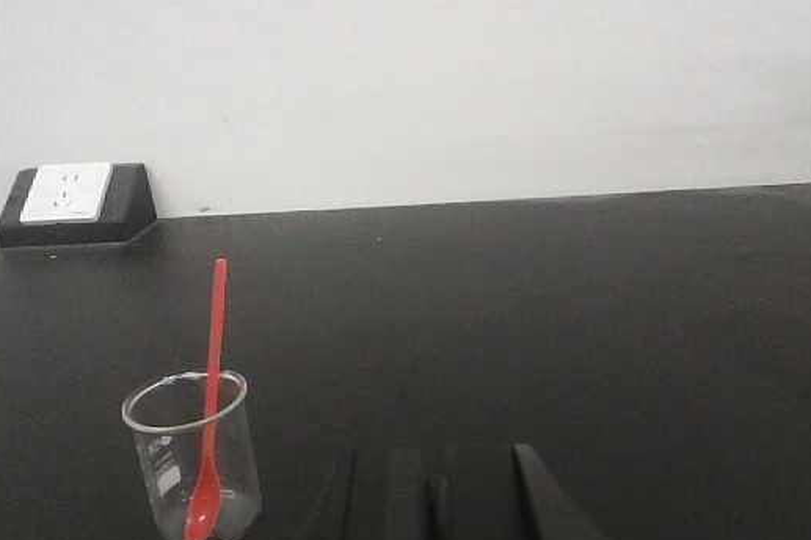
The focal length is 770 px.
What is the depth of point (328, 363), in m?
0.546
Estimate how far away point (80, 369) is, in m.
0.560
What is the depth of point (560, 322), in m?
0.589
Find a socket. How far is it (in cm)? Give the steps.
Pixel: (76, 204)
Opposite edges: (28, 194), (106, 191)
Span in pixels = √((106 - 28)² + (194 - 191)²) = 78 px
True span ≈ 8.6 cm
Distance from the camera = focal length × true span / span in pixels = 770 × 8.6 / 78 = 84.9 cm
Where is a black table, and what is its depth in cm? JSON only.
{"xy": [636, 355], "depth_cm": 53.4}
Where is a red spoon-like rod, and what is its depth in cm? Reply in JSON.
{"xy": [212, 394], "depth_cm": 39.0}
